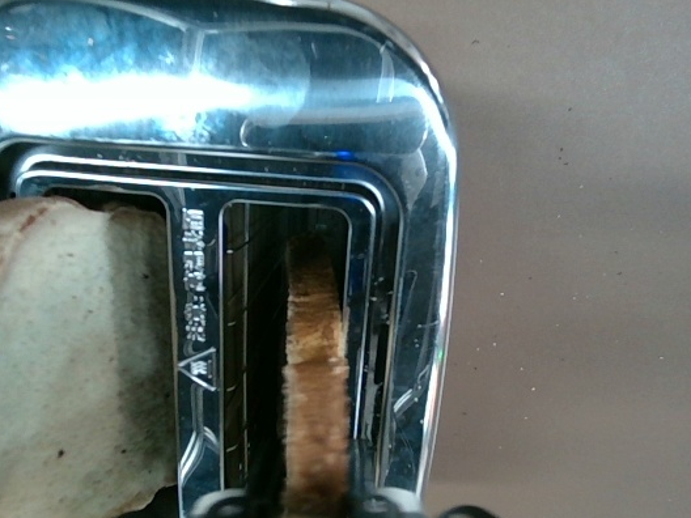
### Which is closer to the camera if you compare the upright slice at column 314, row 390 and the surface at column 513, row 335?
upright slice at column 314, row 390

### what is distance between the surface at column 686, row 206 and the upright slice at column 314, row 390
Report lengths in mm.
296

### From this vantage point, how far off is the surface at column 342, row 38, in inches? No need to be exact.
5

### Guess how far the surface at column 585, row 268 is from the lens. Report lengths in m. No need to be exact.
0.33

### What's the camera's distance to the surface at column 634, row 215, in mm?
318

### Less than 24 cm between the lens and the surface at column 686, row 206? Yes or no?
No.

